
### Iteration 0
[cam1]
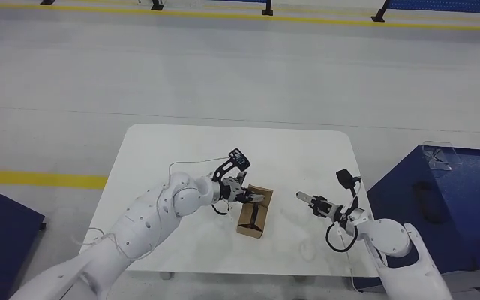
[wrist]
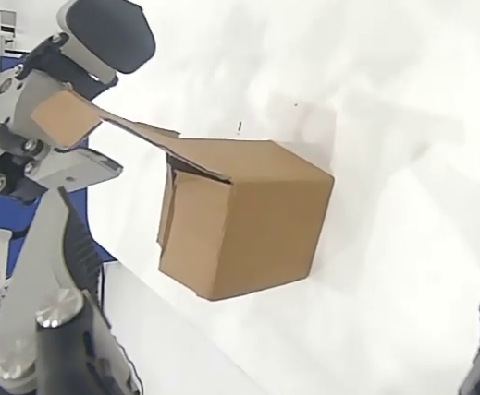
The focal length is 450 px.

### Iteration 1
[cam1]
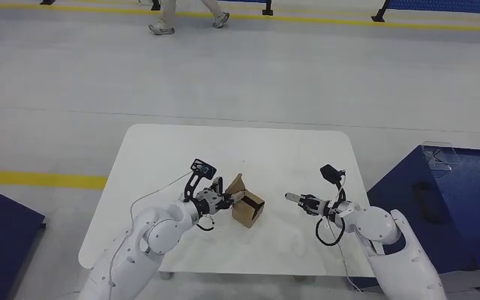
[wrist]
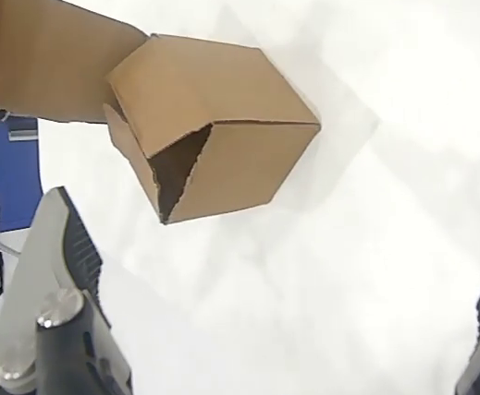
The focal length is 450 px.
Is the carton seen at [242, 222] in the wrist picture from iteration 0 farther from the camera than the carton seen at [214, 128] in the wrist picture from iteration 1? Yes.
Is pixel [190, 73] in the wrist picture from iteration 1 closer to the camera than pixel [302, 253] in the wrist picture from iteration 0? Yes.
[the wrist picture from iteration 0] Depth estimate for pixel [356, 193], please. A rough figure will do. 27 centimetres.
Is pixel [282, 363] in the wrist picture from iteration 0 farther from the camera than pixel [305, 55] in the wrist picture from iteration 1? Yes.
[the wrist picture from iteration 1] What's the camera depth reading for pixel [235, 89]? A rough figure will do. 25 centimetres.
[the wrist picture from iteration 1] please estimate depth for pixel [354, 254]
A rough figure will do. 26 centimetres.
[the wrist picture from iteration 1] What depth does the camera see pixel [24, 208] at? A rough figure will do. 133 centimetres.
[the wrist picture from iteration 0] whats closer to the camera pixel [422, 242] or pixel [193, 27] Pixel [422, 242].
